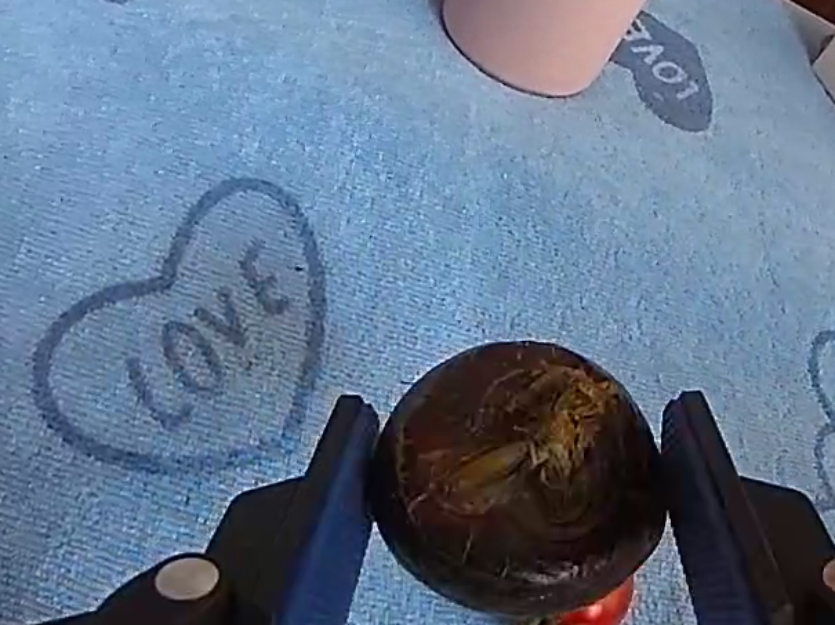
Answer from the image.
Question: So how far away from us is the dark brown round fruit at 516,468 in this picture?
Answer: It's about 106mm away.

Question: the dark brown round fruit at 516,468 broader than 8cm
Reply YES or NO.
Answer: NO

